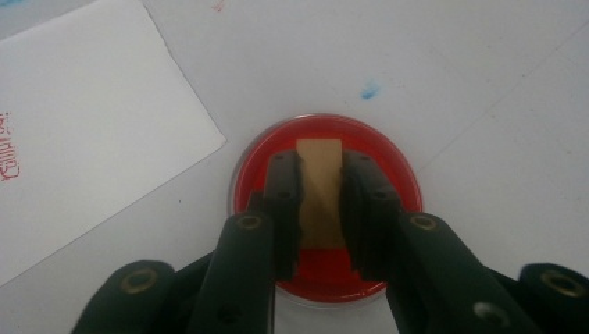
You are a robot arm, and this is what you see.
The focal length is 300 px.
[INFO] the spot at x=504, y=49 distance to camera: 177 mm
[INFO] Distance (the spot at x=154, y=25, the stamp located at x=320, y=199): 131 mm
[INFO] the spot at x=182, y=233 distance to camera: 124 mm
